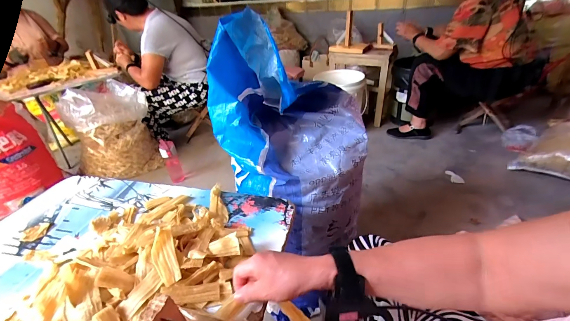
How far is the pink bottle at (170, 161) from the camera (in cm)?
144.1
